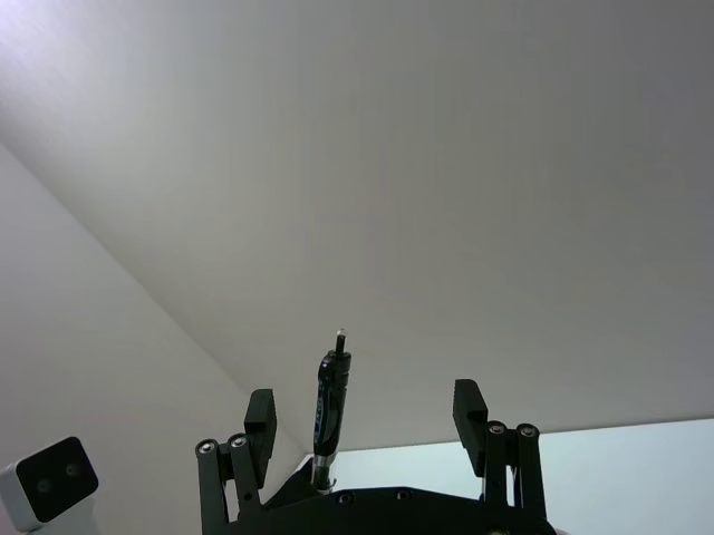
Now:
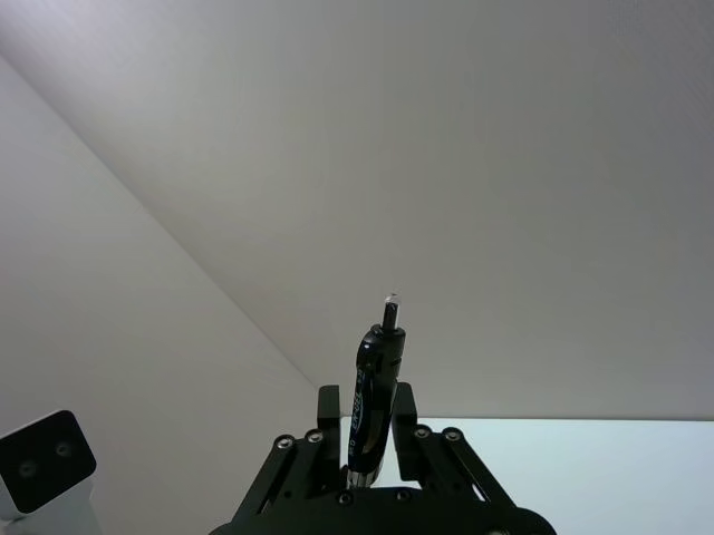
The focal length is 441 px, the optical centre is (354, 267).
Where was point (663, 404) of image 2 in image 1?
[571, 416]
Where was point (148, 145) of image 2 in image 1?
[123, 200]
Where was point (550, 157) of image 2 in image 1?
[465, 221]
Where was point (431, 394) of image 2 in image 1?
[387, 424]
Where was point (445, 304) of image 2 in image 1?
[394, 340]
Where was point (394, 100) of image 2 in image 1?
[345, 175]
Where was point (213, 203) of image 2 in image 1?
[184, 253]
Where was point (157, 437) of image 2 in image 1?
[122, 482]
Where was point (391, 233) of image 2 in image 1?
[346, 280]
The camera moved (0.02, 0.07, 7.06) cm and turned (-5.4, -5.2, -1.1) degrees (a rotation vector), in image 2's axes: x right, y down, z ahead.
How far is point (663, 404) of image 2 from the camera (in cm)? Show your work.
In image 1: (571, 416)
Lens distortion: small
Corrected for the turn = (571, 416) rotated by (5.4, 5.2, 1.1) degrees = (613, 382)
Shift in x = 613 - 663 = -50 px
Pixels from centre = 613 - 354 = 259 px
Depth = (focal length × move right - pixels from centre × move ahead) / shift = (441 × 0.02 - 259 × 7.06) / (-50) = (8.82 - 1828.54) / (-50) = -1819.72 / (-50) = 36.4 cm
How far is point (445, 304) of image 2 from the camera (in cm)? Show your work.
In image 1: (394, 340)
Lens distortion: small
Corrected for the turn = (394, 340) rotated by (5.4, 5.2, 1.1) degrees = (433, 300)
Shift in x = 433 - 445 = -12 px
Pixels from centre = 433 - 354 = 79 px
Depth = (focal length × move right - pixels from centre × move ahead) / shift = (441 × 0.02 - 79 × 7.06) / (-12) = (8.82 - 557.74) / (-12) = -548.92 / (-12) = 45.7 cm
